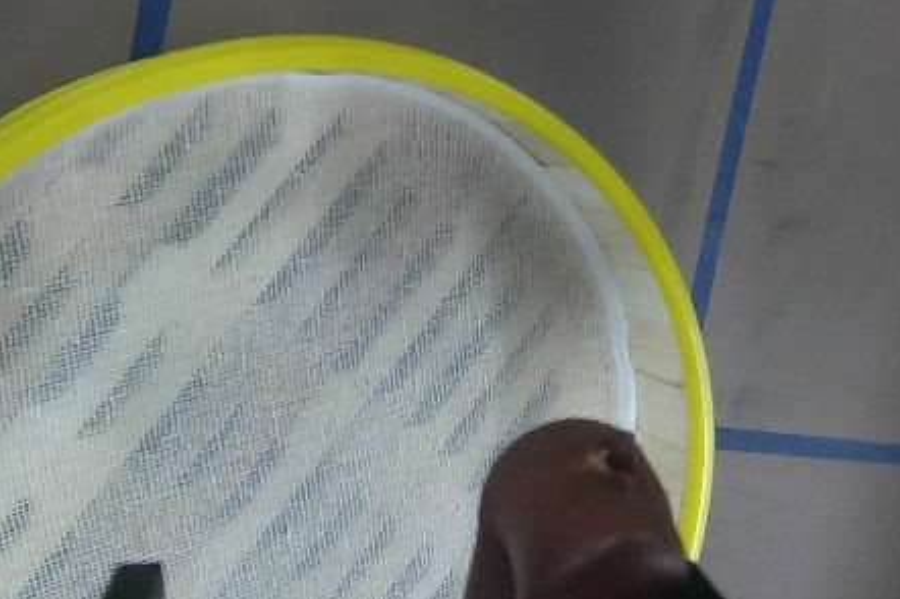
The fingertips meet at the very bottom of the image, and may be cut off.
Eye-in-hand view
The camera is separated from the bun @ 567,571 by 0.13 meters.
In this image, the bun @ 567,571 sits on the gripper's right.
